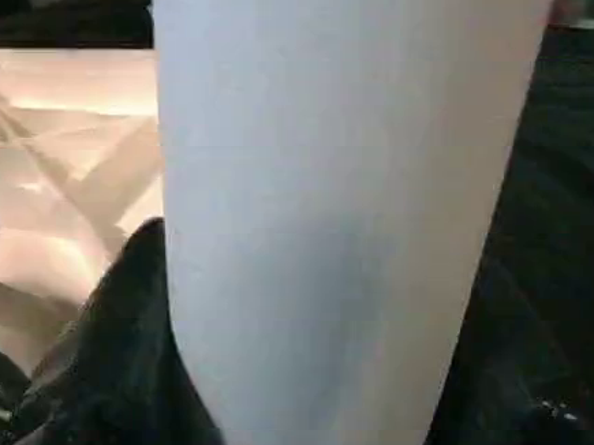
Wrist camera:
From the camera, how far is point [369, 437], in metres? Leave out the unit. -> 0.074
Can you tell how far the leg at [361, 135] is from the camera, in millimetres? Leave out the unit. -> 54
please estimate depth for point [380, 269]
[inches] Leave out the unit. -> 2.4
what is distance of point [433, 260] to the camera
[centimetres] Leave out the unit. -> 6.4
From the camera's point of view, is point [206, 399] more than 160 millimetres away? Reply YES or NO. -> NO
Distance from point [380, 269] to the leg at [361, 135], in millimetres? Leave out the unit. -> 16
